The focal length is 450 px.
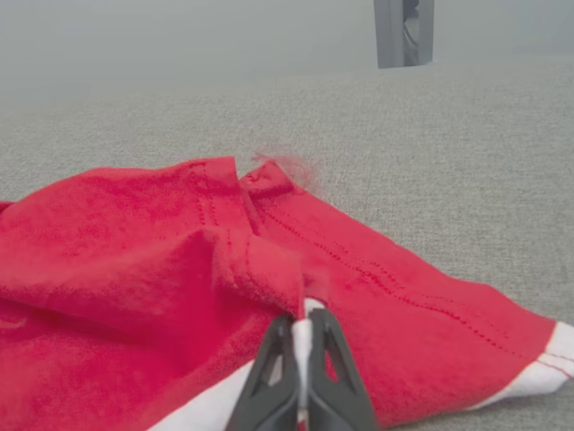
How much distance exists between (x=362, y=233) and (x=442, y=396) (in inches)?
2.65

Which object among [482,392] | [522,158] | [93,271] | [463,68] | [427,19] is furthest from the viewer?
[427,19]

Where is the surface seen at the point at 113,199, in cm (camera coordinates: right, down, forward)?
(-6.4, -0.6, 16.8)

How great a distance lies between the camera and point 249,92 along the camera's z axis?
1.060 feet

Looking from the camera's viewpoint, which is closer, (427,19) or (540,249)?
(540,249)

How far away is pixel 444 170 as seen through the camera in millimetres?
198

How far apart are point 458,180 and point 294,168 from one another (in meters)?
0.08

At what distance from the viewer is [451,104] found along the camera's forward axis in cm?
25.0

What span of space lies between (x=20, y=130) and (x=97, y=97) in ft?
0.21

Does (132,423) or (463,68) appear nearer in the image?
(132,423)

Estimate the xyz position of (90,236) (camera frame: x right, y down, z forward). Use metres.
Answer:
(-0.069, 0.007, 0.160)

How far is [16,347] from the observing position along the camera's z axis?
0.14 meters

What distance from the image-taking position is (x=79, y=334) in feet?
0.47

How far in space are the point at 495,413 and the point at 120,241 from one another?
5.04 inches

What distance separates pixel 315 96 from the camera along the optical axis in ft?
0.96

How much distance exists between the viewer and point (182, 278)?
129mm

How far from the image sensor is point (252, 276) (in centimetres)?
11.3

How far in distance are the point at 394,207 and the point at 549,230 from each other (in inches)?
2.22

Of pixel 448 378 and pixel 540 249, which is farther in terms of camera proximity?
pixel 540 249

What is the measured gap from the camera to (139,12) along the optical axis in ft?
1.98

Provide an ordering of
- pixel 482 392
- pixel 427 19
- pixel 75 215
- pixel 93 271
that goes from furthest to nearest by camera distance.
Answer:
pixel 427 19 > pixel 75 215 > pixel 93 271 > pixel 482 392

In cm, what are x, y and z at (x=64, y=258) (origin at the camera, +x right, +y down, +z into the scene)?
(-7.4, 1.4, 15.2)

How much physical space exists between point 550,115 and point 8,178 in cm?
30.8
